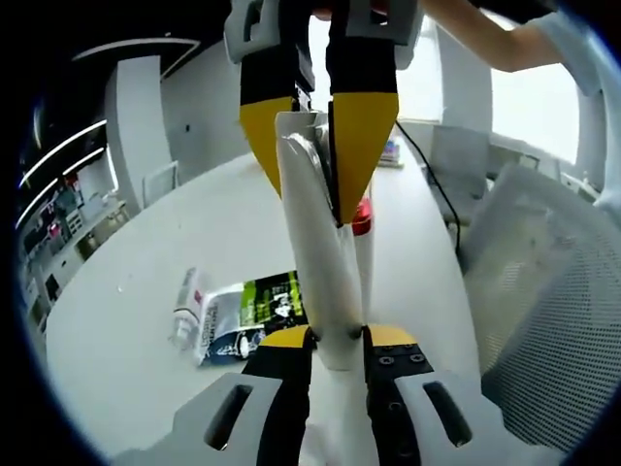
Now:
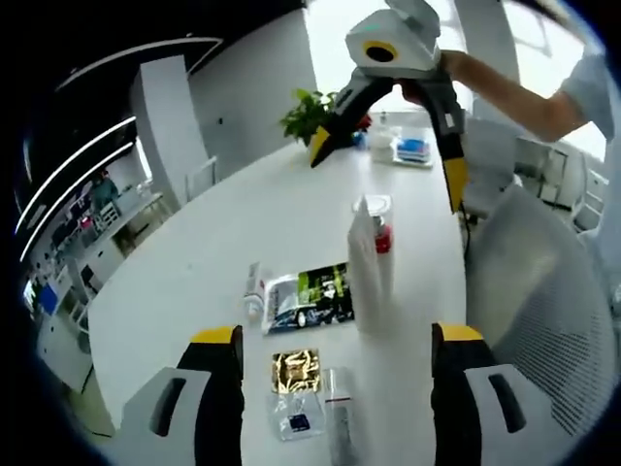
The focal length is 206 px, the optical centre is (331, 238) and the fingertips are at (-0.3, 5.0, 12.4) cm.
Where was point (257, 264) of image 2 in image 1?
[194, 269]
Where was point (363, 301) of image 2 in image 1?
[328, 321]
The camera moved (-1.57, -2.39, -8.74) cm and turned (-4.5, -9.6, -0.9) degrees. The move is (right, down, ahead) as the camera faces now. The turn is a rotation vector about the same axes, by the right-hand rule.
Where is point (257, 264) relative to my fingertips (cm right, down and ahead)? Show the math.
Match in image 1: (194, 269)
Lens distortion: too large to triangulate
Depth by eye ~ 35.9 cm
Right of the camera ~ -13.5 cm
Down from the camera ~ 4.8 cm
From the fingertips = (right, down, depth) - fingertips = (-13.5, 4.8, 35.9) - (-0.3, 5.0, 12.4) = (-13.2, -0.2, 23.5) cm
Between the fingers? no
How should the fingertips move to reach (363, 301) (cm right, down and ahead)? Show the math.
Match in image 1: (328, 321)
Lens distortion: small
Corrected for the turn = (328, 321) rotated by (4.5, 9.6, 0.9) degrees = (361, 304)
Shift in y = 304 - 301 = 3 px, too small to triangulate
Depth by eye ~ 17.9 cm
Right of the camera ~ 2.9 cm
Down from the camera ~ 5.7 cm
From the fingertips = (right, down, depth) - fingertips = (2.9, 5.7, 17.9) - (-0.3, 5.0, 12.4) = (3.2, 0.7, 5.5) cm
Between the fingers? no
